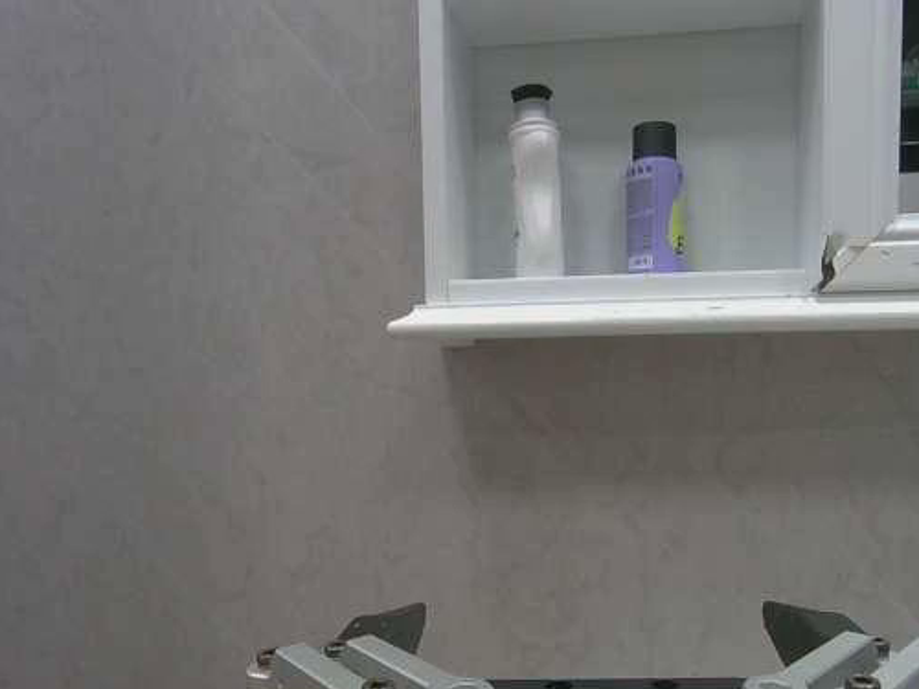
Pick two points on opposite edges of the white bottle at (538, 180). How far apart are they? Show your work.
Real size ≈ 3.5 cm
Endpoints: (513, 181), (559, 180)
Apparent size = √((559 − 513)² + (181 − 180)²) = 46 px
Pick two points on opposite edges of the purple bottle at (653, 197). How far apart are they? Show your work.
Real size ≈ 4.2 cm
Endpoints: (627, 197), (682, 197)
Apparent size = 682 − 627 = 55 px
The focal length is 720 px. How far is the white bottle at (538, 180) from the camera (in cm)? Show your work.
Depth = focal length × real size / apparent size = 720 × 3.5 / 46 = 54.8 cm
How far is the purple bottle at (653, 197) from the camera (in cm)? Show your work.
Depth = focal length × real size / apparent size = 720 × 4.2 / 55 = 55.0 cm
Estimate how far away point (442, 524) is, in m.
0.652
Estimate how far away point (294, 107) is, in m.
0.638
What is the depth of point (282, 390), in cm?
66.2
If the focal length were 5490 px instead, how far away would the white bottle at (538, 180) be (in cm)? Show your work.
Depth = focal length × real size / apparent size = 5490 × 3.5 / 46 = 417.7 cm
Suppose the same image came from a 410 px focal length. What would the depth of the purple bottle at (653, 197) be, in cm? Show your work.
Depth = focal length × real size / apparent size = 410 × 4.2 / 55 = 31.3 cm
